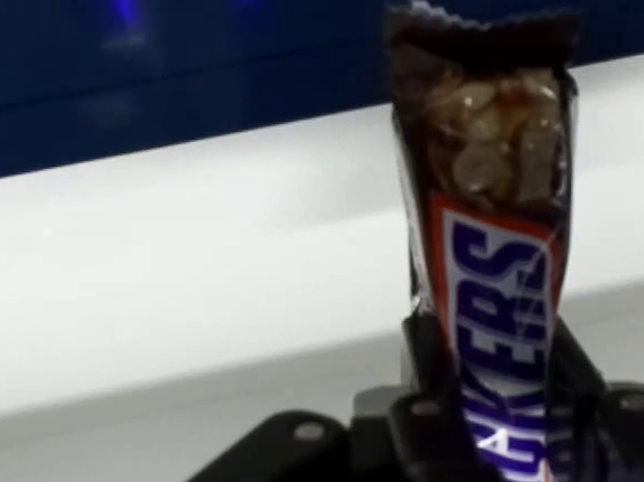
Q1. Depth to the spot at (249, 370), please.
A1. 18.2 inches.

Q2. whats closer to the camera the spot at (178, 55) or the spot at (511, 175)
A2. The spot at (511, 175).

Q3. What is the true 3D distance from the spot at (178, 55) to the spot at (459, 471)?
A3. 6.7 inches.

Q4. Has the spot at (459, 471) got more than 9 inches of space between it and the camera? Yes or no?
A4. No.

Q5. Give me the depth of the spot at (236, 266).
A5. 12.4 inches.

Q6. From the camera, how far is the spot at (423, 60)?
A6. 5.6 inches.

Q7. how far apart the spot at (236, 266) and the spot at (282, 440)
A7. 7.9 inches.

